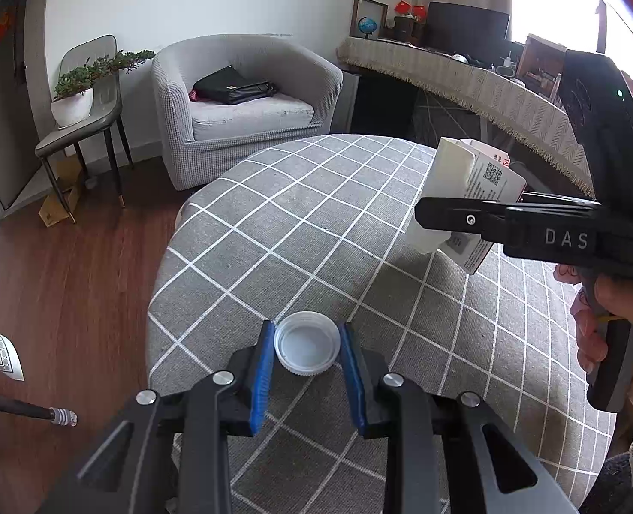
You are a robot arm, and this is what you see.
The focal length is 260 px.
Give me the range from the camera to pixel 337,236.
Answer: 7.3 in
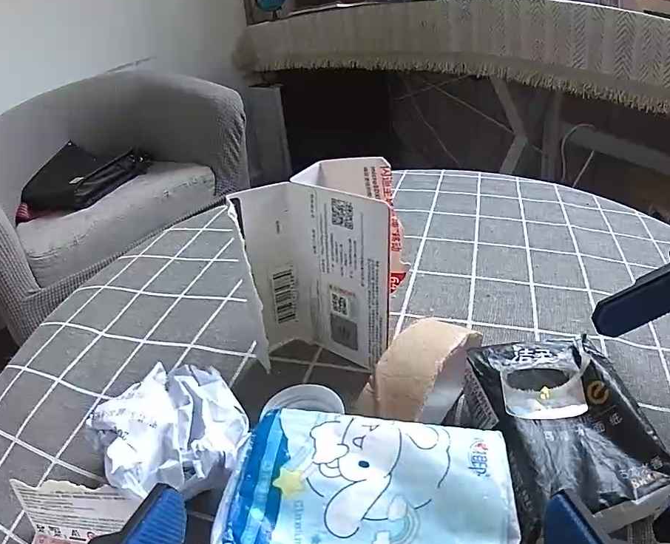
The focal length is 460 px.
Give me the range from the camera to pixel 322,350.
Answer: 7.9 in
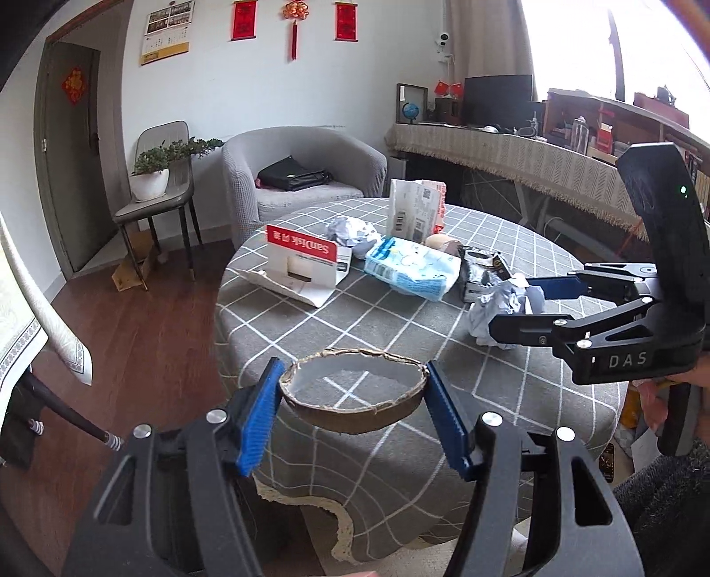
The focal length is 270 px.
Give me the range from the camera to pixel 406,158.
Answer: 59.3 in
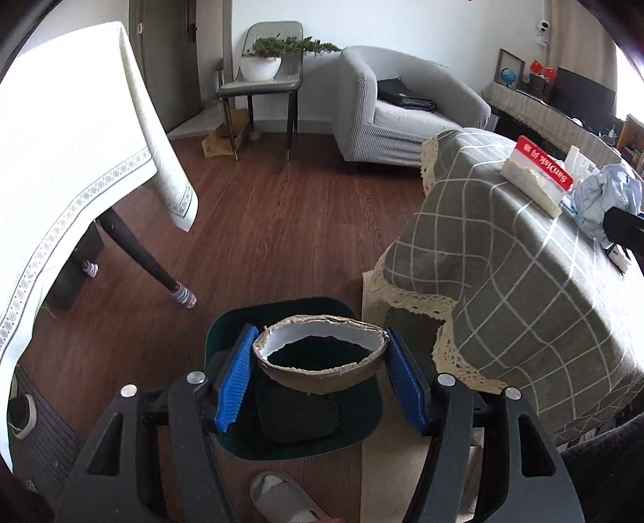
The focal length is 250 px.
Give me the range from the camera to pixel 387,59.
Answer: 40.0 in
